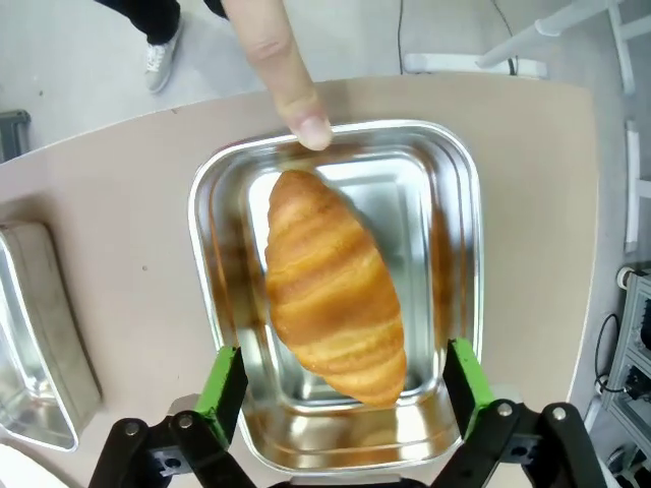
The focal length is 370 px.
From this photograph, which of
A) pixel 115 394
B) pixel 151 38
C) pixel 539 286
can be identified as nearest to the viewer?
pixel 539 286

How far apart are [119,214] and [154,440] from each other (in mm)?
163

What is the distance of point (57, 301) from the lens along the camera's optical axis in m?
0.211

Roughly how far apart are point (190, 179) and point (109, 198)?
0.203 ft

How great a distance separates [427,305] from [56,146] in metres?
0.273

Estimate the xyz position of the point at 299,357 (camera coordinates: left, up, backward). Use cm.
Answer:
(1.4, -5.4, -18.2)

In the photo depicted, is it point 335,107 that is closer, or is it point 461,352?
point 461,352

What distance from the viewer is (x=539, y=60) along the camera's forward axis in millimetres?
911

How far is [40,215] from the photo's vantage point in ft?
0.698

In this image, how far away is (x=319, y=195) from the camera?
6.76 inches

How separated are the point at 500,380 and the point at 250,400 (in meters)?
0.173

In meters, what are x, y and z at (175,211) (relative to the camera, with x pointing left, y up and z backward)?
(0.091, 0.024, -0.209)

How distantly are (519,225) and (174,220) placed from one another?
0.211 m

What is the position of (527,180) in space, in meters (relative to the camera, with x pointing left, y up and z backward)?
(-0.122, 0.043, -0.197)

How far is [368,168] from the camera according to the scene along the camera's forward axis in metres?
0.197

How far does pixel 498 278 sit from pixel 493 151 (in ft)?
0.256

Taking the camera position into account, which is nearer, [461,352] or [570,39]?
[461,352]

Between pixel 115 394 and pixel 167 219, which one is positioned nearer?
pixel 167 219

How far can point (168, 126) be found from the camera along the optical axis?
19.6 centimetres

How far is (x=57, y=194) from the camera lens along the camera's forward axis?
0.209m

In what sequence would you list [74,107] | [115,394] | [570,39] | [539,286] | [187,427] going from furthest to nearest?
1. [74,107]
2. [570,39]
3. [115,394]
4. [539,286]
5. [187,427]

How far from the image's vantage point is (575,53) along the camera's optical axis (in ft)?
2.928

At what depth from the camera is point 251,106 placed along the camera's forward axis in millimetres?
193
